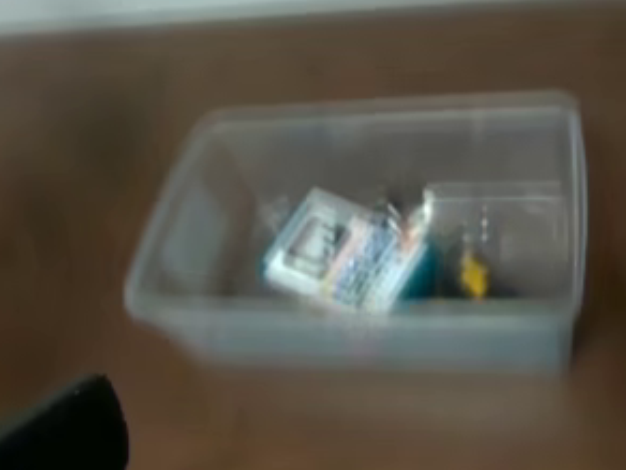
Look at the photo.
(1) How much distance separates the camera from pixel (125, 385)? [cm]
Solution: It's 59.9cm away.
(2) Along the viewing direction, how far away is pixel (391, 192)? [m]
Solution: Depth: 0.622m.
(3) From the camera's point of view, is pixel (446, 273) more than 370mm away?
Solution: Yep
